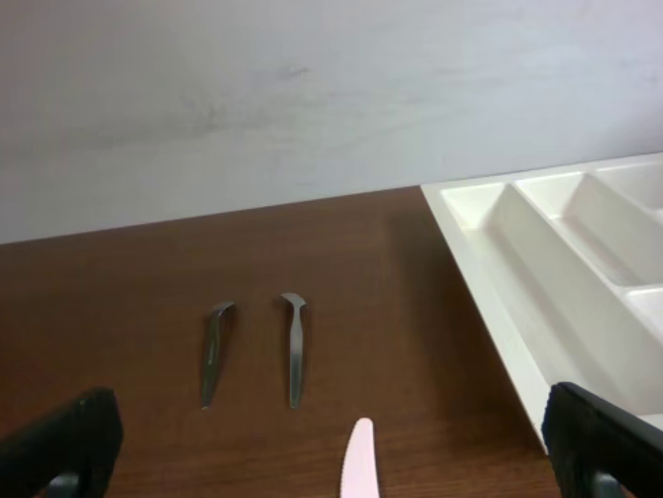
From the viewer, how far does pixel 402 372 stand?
1.073ft

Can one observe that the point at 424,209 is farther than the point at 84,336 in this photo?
Yes

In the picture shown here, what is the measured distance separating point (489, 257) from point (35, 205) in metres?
0.604

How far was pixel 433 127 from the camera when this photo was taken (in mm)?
585

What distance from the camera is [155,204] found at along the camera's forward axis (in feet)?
2.058

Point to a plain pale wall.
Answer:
(238, 112)

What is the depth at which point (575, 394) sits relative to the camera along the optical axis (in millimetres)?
85

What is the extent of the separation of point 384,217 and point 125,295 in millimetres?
305

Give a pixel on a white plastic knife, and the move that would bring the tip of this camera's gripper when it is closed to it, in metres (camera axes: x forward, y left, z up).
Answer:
(359, 468), offset (0.171, -0.017, -0.097)

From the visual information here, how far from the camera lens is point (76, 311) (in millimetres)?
464

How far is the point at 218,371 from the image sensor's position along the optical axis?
1.170 ft

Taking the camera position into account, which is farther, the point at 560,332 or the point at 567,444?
the point at 560,332

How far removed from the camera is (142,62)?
543 millimetres

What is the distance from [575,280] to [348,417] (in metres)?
0.203

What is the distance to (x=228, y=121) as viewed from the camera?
0.577 metres

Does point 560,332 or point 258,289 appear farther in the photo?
point 258,289

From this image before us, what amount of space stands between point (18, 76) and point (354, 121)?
417 mm

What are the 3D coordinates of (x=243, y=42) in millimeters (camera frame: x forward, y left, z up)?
(534, 104, 246)

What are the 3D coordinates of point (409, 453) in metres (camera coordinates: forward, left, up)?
(0.271, -0.047, -0.124)

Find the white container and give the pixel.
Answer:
[499, 299]
